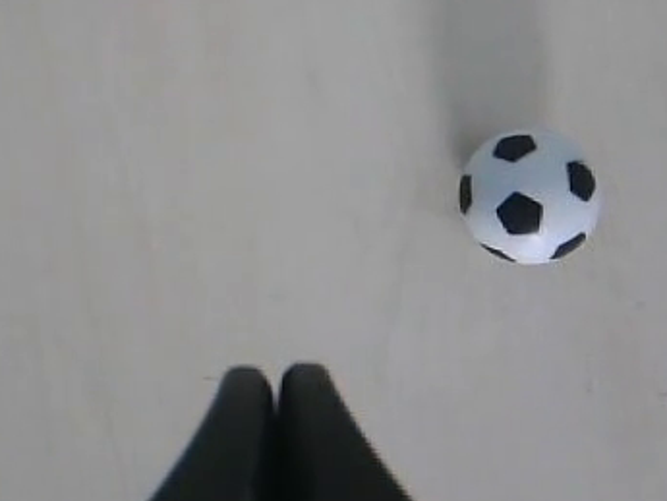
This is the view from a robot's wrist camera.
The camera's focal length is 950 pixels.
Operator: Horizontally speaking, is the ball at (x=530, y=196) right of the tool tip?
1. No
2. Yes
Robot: 2
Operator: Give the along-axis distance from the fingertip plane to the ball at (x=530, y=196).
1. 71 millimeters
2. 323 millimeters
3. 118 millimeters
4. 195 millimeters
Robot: 3
